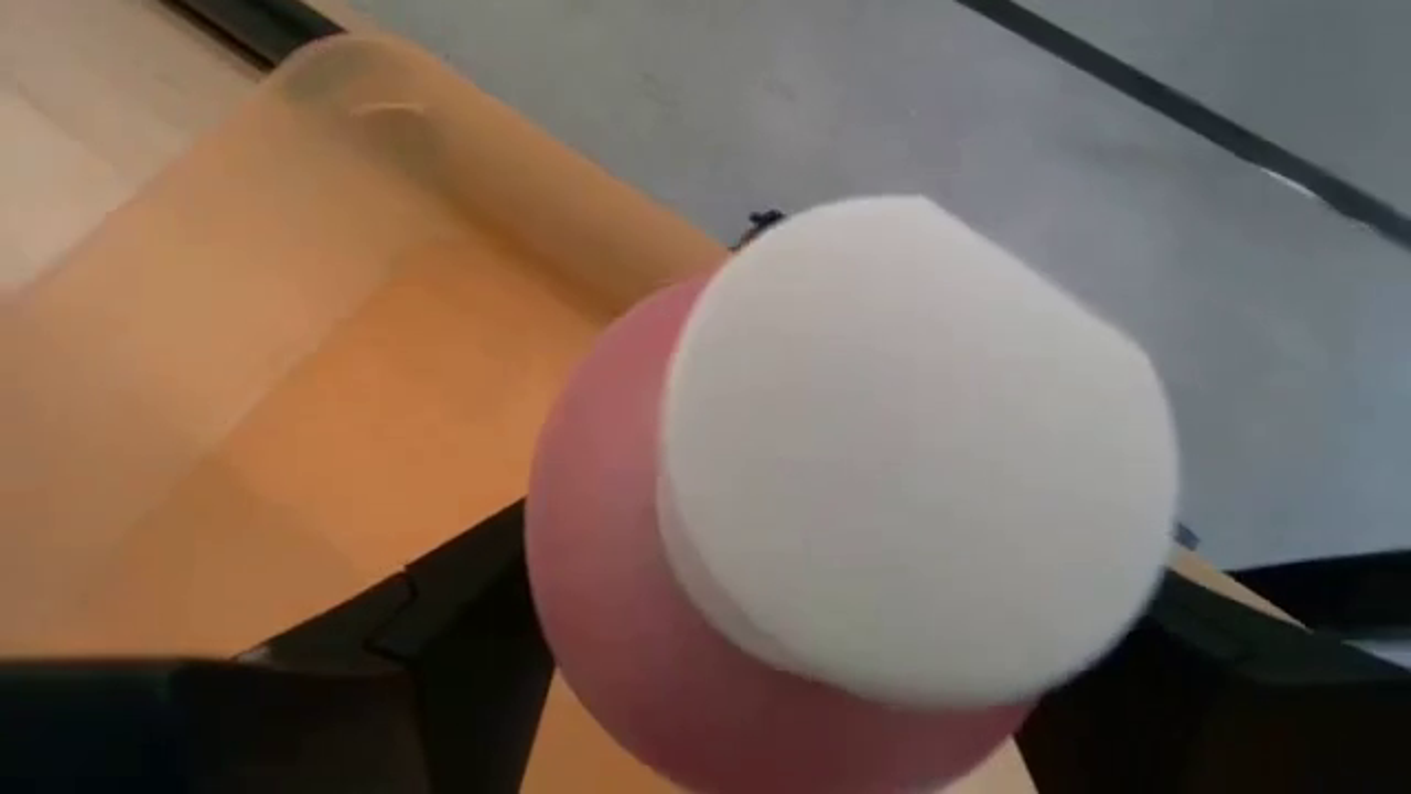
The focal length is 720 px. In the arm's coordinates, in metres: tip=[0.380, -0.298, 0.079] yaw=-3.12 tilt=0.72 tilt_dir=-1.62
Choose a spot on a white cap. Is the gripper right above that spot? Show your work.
White cap: pixel (918, 484)
Where the gripper would land: (771, 513)
Offset right in the picture ≈ 0.002 m
Offset up in the picture ≈ -0.008 m, after correcting for the viewing angle (in raw pixels, the point is above the landing spot)
Picture right, in the arm's axes = (cos(yaw), sin(yaw)) = (cos(-3.12), sin(-3.12)) = (-1.000, -0.022)
Picture up, in the arm's axes = (-sin(yaw), cos(yaw)) = (0.022, -1.000)
Move = offset right × picture right + offset up × picture up = 0.002 × (-1.000, -0.022) + (-0.008) × (0.022, -1.000) = (-0.002, 0.008) m
Goal = tip + move = (0.380, -0.298) + (-0.002, 0.008) = (0.378, -0.290) m
Distance to move = √((-0.002)² + 0.008²) = 0.008 m
Lined up (within 0.02 m)? 0.008 < 0.02, so yes
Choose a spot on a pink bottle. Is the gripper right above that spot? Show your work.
Pink bottle: pixel (854, 484)
Where the gripper would land: (771, 513)
Offset right in the picture ≈ -0.003 m
Offset up in the picture ≈ -0.009 m, after correcting for the viewing angle (in raw pixels, the point is above the landing spot)
Picture right, in the arm's axes = (cos(yaw), sin(yaw)) = (cos(-3.12), sin(-3.12)) = (-1.000, -0.022)
Picture up, in the arm's axes = (-sin(yaw), cos(yaw)) = (0.022, -1.000)
Move = offset right × picture right + offset up × picture up = -0.003 × (-1.000, -0.022) + (-0.009) × (0.022, -1.000) = (0.003, 0.009) m
Goal = tip + move = (0.380, -0.298) + (0.003, 0.009) = (0.383, -0.289) m
Distance to move = √(0.003² + 0.009²) = 0.009 m
Lined up (within 0.02 m)? 0.009 < 0.02, so yes
